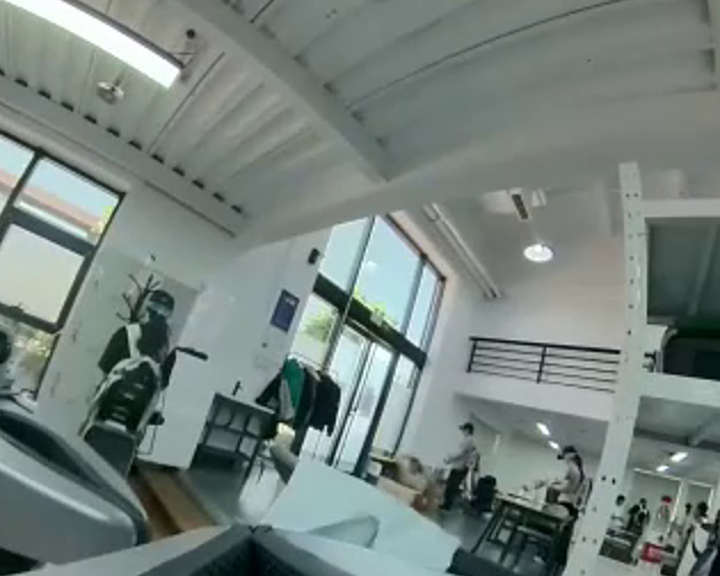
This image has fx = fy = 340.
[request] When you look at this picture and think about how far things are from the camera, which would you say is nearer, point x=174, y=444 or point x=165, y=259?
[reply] point x=174, y=444
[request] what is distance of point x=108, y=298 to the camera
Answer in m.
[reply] 2.17 m
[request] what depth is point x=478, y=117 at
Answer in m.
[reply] 1.93 m
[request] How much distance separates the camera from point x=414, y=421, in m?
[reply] 5.87 m
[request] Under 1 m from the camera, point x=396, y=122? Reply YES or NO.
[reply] NO
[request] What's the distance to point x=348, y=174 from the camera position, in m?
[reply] 2.61 m
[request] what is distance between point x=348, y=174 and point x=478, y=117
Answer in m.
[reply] 1.02 m
